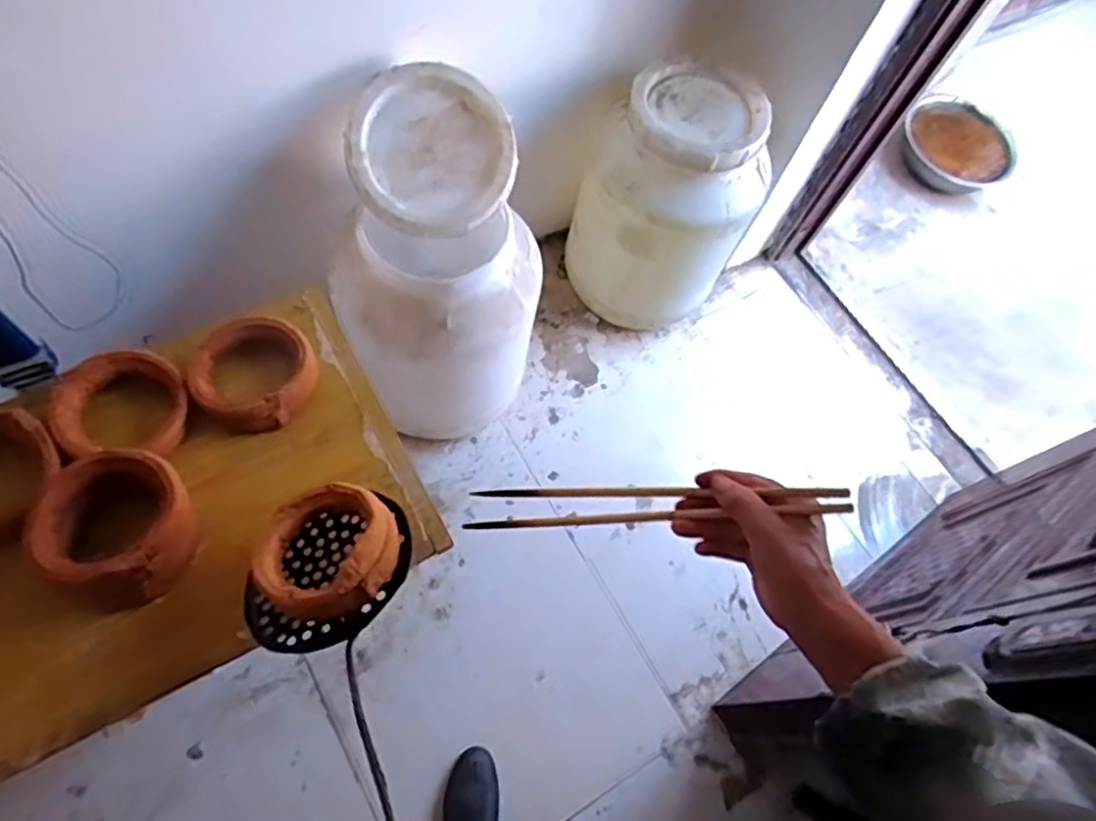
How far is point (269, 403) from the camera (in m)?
0.997
